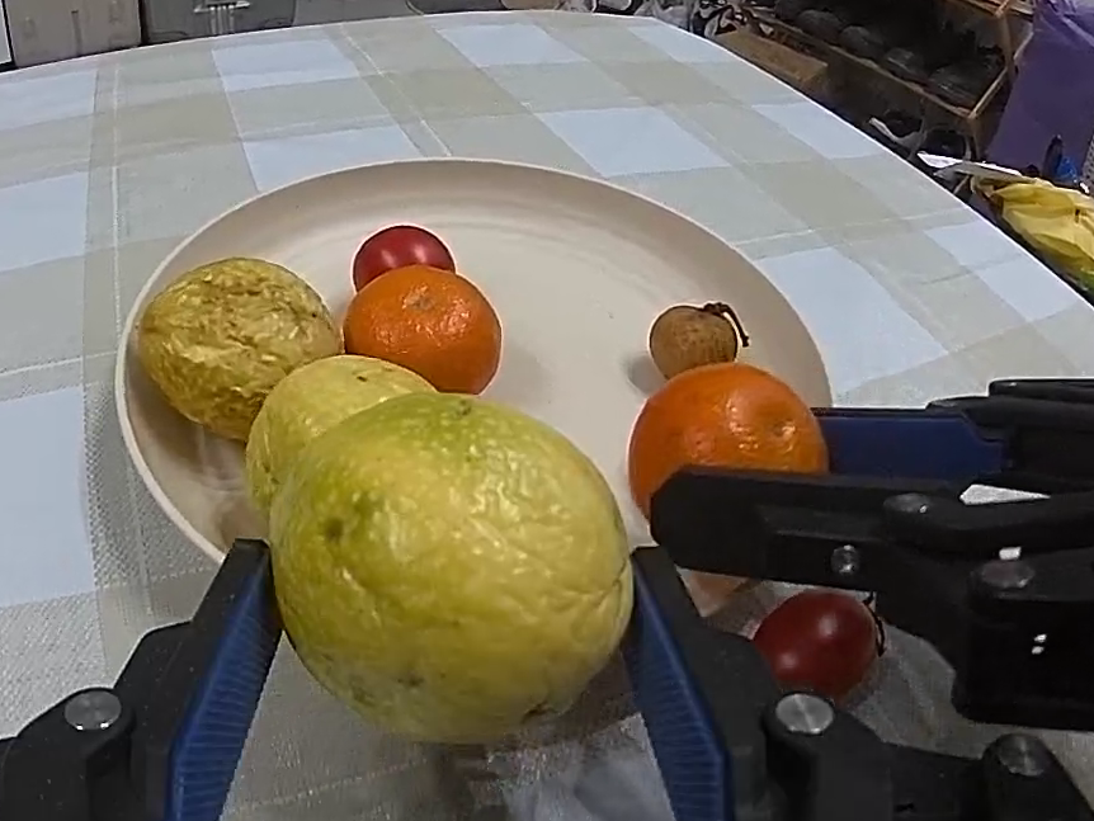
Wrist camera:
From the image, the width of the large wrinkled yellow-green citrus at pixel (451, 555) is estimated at 4.9 centimetres.
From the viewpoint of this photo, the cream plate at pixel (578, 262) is 27.7 centimetres away.
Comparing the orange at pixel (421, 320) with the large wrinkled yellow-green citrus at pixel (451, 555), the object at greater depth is the orange.
